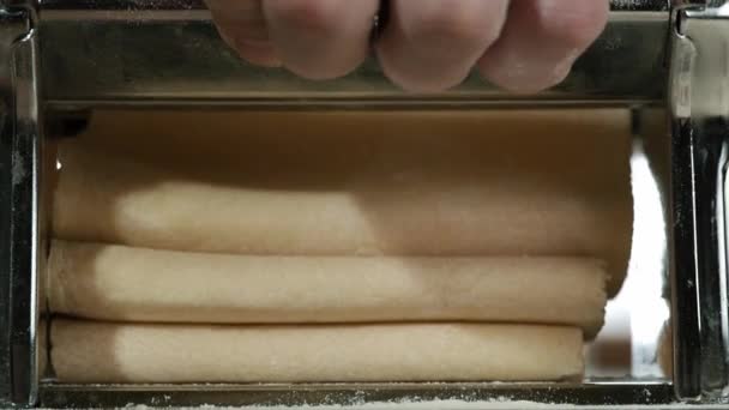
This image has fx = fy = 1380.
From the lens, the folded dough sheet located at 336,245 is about 32.4 cm away.
